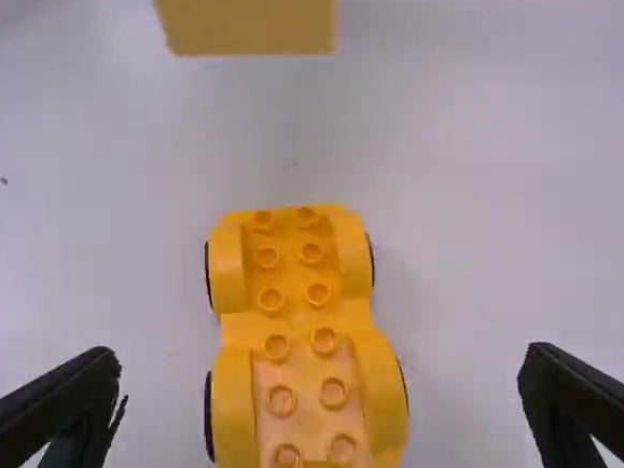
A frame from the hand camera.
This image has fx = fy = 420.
- What is the current distance between the fingertips and the chassis at [296, 328] (cm)?
- 4.7 cm
